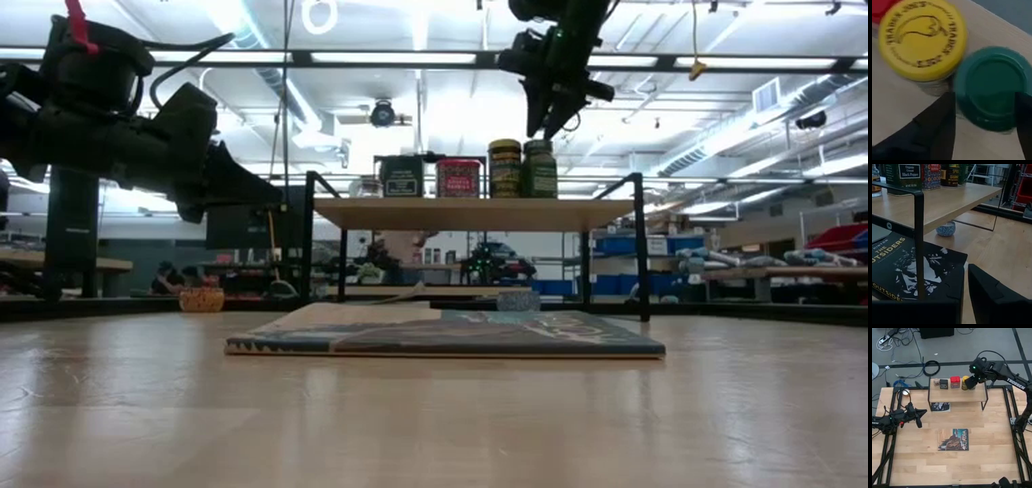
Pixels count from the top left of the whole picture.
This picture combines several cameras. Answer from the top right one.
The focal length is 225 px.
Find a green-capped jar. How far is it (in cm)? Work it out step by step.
Pixel: (996, 86)
Endpoints: (968, 119), (1020, 54)
Size in the image = sqrt((1020 - 968)^2 + (119 - 54)^2) = 83 px
Real size ≈ 4.2 cm
Distance from the camera = focal length * real size / size in the image = 225 * 4.2 / 83 = 11.4 cm
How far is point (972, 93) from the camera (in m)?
0.112
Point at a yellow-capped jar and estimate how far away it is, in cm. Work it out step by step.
Pixel: (922, 39)
Endpoints: (878, 38), (966, 38)
Size in the image = 966 - 878 = 88 px
Real size ≈ 4.7 cm
Distance from the camera = focal length * real size / size in the image = 225 * 4.7 / 88 = 12.0 cm
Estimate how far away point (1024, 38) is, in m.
0.231
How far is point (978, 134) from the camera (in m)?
0.211
